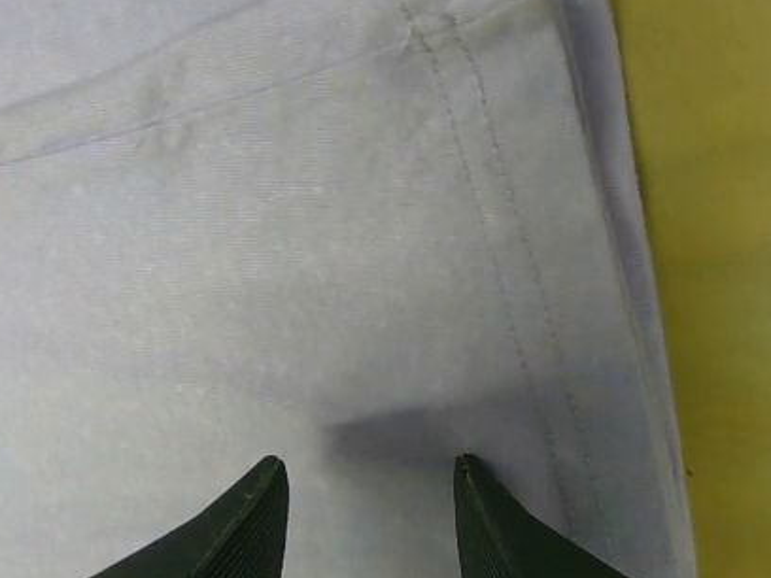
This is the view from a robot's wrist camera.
teleop check: sideways distance from claw to the cloth located at (x=155, y=212)?
=> left 4.5 cm
distance camera the cloth located at (x=155, y=212)
=> 15.7 cm
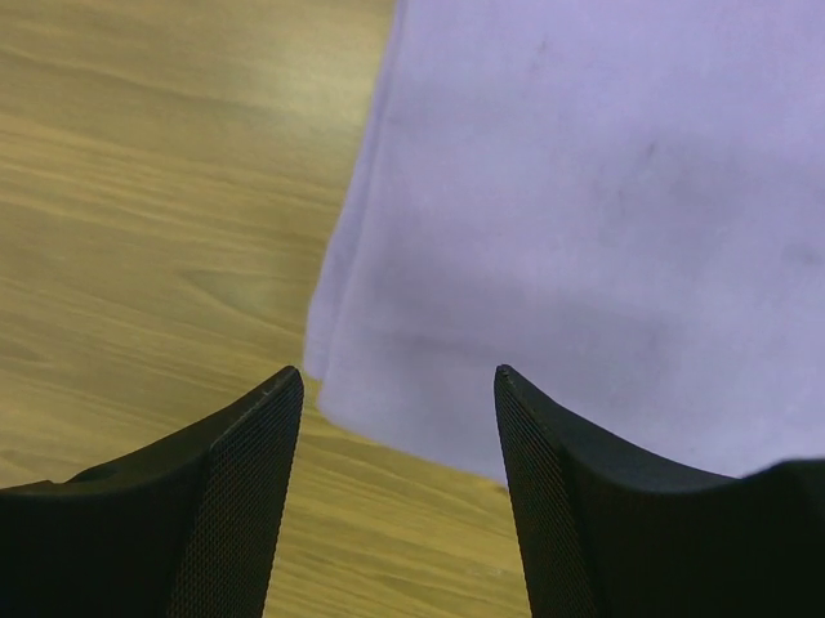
teleop check: sideways distance from claw to the lavender cloth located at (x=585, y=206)?
=> right 7.2 cm
distance camera the lavender cloth
=> 19.3 cm
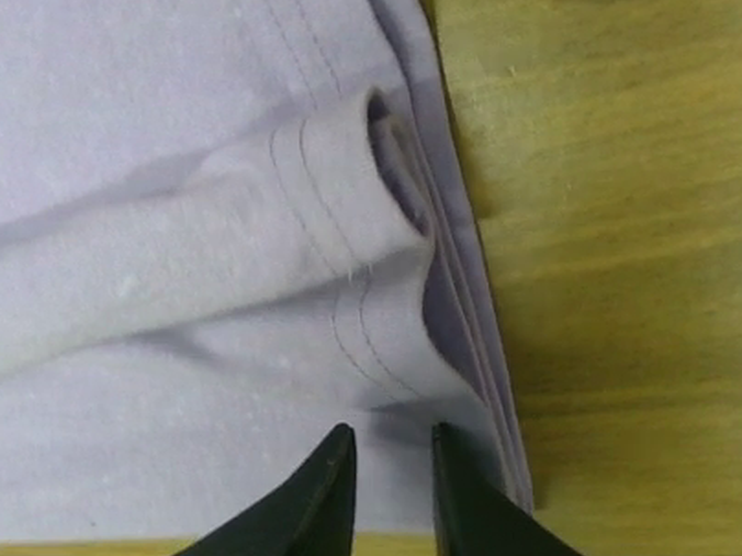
teleop check: sideways distance from claw to the lavender cloth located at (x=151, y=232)?
=> left 4.7 cm
distance camera the lavender cloth
=> 14.3 cm
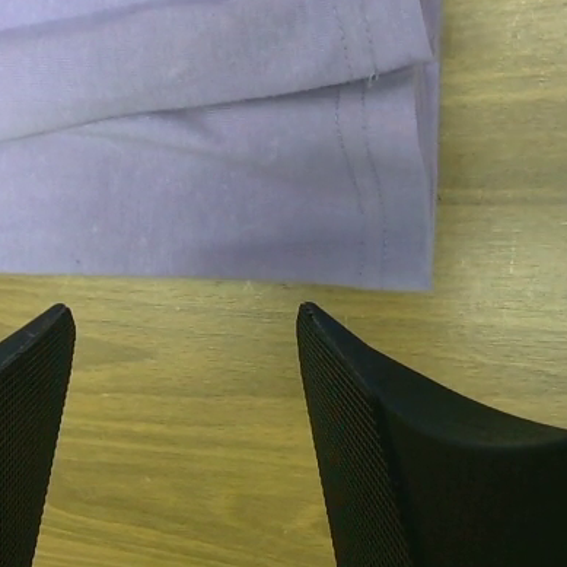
teleop check: sideways distance from claw to the lavender cloth located at (x=306, y=185)?
=> right 3.7 cm
distance camera the lavender cloth located at (x=306, y=185)
=> 17.4 cm
